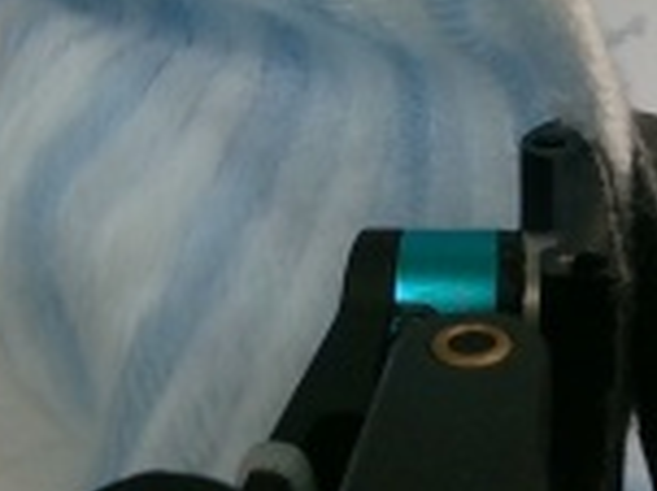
How far does the cloth at (x=219, y=76) lie from the point of view of this shot? Measure in m. Roughly is fine. Leave out the unit.
Answer: 0.21
How far is point (x=398, y=358) from me, looking through this camera? Measure in m. Roughly is fine. Leave out the unit.
Answer: 0.07
Estimate depth: point (x=641, y=401). Measure in m. Roughly is fine. Leave out the unit.
Answer: 0.09
What is the distance between the camera and point (x=84, y=32)? Measure in m. Roughly is fine. Leave out the unit.
Answer: 0.22
How far back from the lens is point (x=306, y=323)? Measure in m. Roughly is fine. Leave out the unit.
Answer: 0.18
Point (x=480, y=141) — depth? Measure in m. Roughly is fine. Leave out the unit.
Answer: 0.18
how far away is point (x=10, y=471) from the camera in this shot
Measure in m. Roughly is fine. Leave out the unit.
Answer: 0.18
